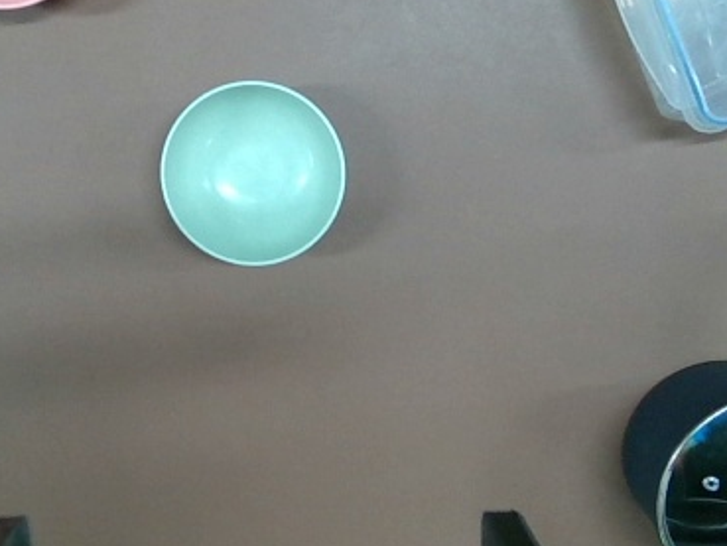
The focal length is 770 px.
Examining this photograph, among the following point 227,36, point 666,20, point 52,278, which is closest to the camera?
point 666,20

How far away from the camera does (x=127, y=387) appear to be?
63.9cm

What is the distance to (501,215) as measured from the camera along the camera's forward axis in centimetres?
61.8

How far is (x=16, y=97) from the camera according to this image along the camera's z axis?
58.2 centimetres

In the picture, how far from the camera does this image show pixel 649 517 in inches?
24.39

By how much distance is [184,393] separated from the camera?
2.108 ft

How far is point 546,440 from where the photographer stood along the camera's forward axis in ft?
2.174

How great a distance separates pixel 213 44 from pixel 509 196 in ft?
0.857

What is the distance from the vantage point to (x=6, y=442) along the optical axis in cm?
64.5

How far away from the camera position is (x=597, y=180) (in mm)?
613

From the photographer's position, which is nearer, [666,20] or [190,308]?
[666,20]

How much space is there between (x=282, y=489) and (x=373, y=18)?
0.400 metres

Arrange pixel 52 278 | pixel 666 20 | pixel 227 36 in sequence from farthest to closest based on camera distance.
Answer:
pixel 52 278, pixel 227 36, pixel 666 20

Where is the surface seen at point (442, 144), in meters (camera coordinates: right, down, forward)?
(0.061, -0.101, 0.604)

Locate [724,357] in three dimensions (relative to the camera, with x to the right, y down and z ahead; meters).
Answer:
(0.296, 0.069, 0.651)

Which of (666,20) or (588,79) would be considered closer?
(666,20)

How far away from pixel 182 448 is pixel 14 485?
15.4 cm

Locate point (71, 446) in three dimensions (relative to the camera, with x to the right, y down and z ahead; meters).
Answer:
(-0.253, 0.150, 0.649)

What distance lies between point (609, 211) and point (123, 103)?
1.298 ft

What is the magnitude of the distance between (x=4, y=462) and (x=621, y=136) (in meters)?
0.583

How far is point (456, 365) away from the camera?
64.5 cm

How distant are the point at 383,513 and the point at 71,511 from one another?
274mm

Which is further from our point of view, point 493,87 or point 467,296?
point 467,296
